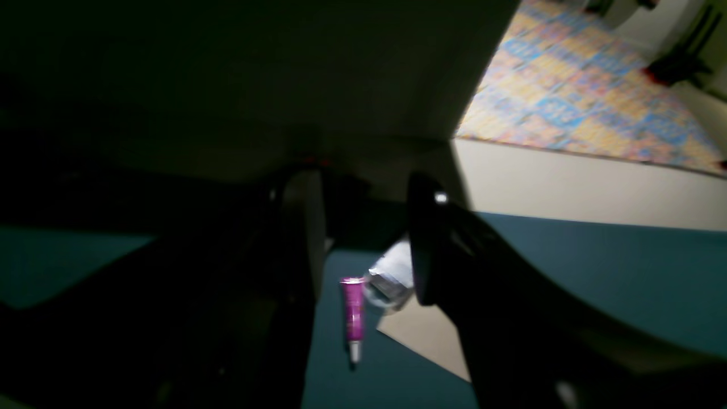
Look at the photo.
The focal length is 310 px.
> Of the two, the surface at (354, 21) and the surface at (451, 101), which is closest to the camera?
The surface at (354, 21)
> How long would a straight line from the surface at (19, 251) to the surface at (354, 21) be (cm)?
40.7 cm
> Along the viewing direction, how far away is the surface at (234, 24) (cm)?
32.8 cm
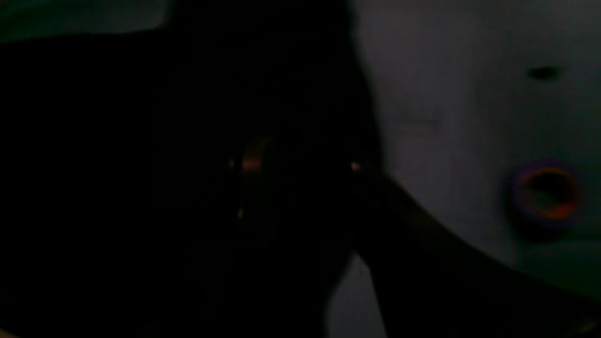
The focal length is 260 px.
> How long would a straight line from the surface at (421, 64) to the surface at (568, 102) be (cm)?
11.5 cm
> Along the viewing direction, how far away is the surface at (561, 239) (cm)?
18.5 cm
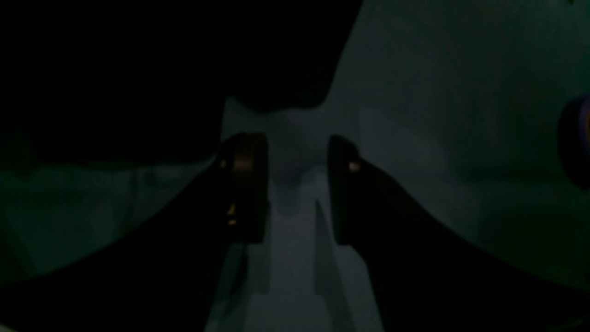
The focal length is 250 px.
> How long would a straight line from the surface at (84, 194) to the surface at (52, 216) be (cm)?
2.6 cm
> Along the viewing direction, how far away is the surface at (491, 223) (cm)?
16.2 cm
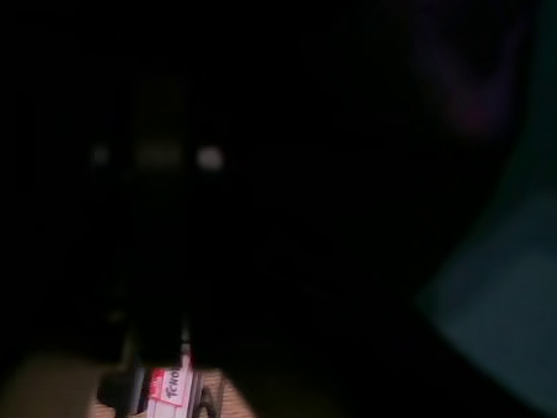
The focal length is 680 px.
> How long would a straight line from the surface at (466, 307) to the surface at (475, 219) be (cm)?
2.4 cm
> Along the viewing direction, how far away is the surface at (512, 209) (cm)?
19.2 cm
